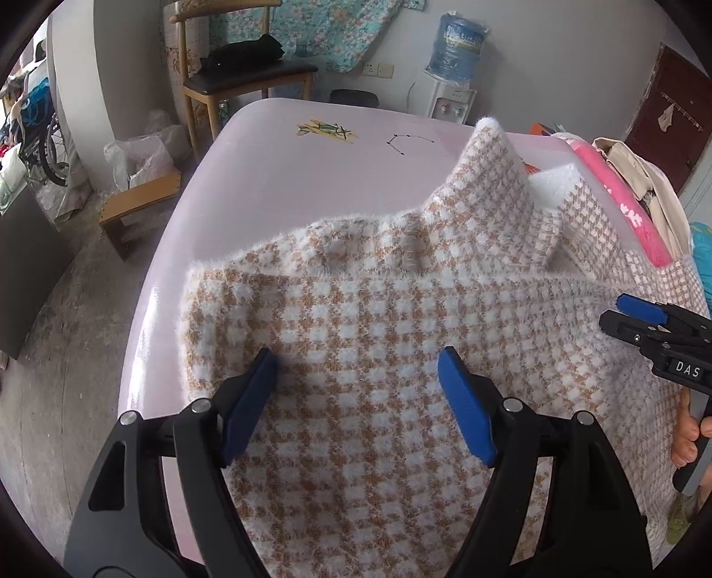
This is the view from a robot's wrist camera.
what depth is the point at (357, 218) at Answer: Approx. 17.8cm.
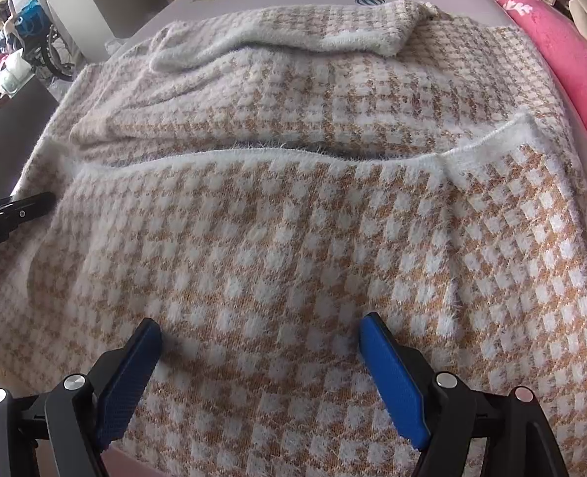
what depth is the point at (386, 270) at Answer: Approx. 12.6cm.
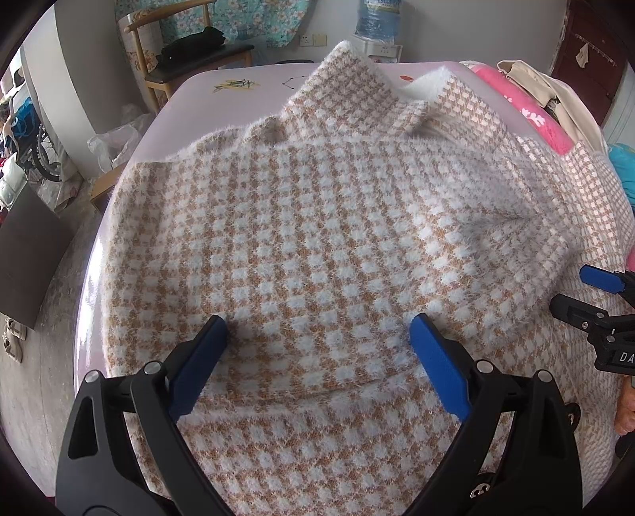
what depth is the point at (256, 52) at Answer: Approx. 105.4cm.
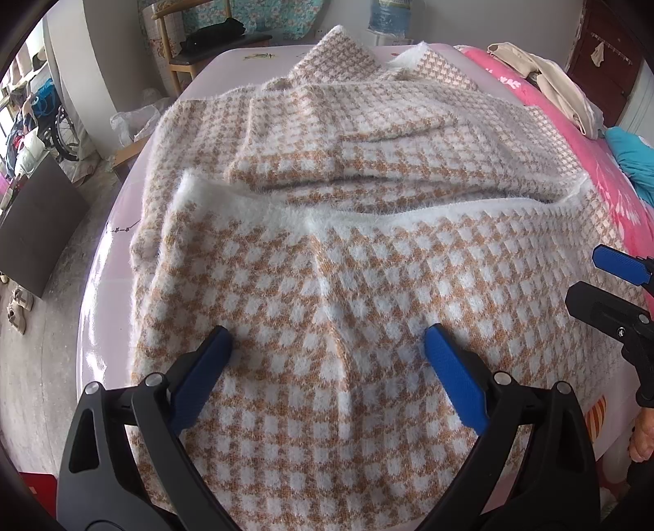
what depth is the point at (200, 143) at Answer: Approx. 16.8cm.
